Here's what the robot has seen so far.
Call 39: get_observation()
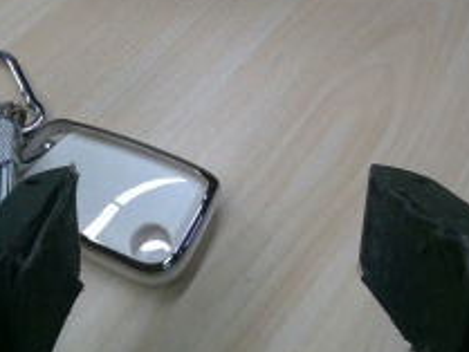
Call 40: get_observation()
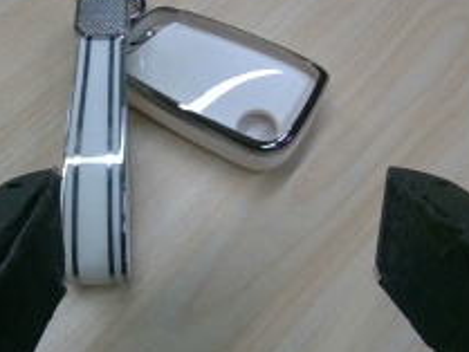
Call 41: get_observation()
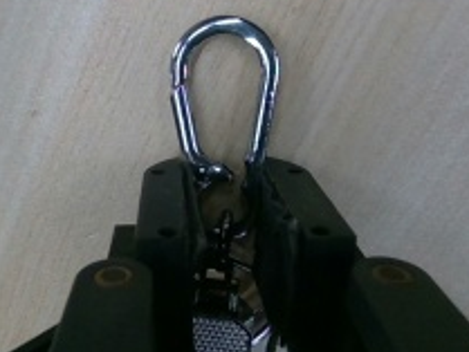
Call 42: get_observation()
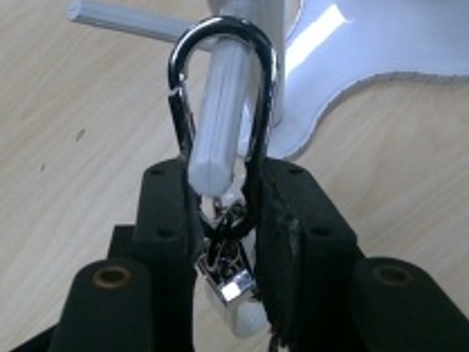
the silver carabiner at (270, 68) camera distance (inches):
3
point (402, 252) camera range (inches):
11
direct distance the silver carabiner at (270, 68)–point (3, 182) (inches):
11
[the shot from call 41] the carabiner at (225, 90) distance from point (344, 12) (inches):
1
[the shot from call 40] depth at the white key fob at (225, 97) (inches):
6
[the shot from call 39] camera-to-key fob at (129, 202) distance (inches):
6
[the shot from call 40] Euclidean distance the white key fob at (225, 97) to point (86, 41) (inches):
2
